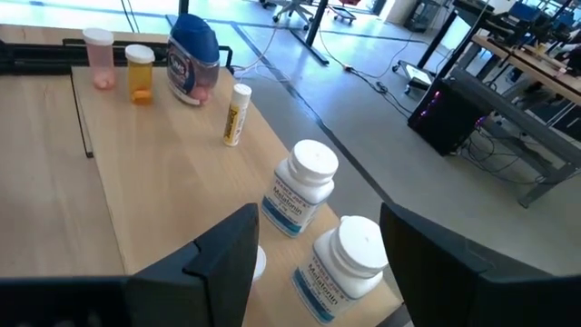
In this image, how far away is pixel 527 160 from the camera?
2485mm

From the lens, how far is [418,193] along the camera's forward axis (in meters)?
2.047

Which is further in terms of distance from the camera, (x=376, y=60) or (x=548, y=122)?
(x=376, y=60)

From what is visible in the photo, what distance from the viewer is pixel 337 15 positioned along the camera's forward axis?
4.411 metres

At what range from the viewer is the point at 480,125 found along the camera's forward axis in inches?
101.76

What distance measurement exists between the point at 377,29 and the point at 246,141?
4963 millimetres

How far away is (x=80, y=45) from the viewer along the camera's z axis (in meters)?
0.585

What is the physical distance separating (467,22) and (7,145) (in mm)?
3370

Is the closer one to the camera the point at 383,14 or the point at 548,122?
the point at 548,122

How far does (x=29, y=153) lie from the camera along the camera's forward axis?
40.8cm

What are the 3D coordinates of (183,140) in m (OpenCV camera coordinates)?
(-0.122, -0.025, 0.317)

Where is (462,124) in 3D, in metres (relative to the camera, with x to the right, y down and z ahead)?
(1.364, -0.314, 2.398)

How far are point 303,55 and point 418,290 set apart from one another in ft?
10.419

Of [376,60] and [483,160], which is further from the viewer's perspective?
[376,60]

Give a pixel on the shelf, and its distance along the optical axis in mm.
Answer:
(172, 182), 276 mm

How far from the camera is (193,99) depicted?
1.137 feet

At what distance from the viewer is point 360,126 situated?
2427mm

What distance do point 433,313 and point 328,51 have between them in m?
3.554
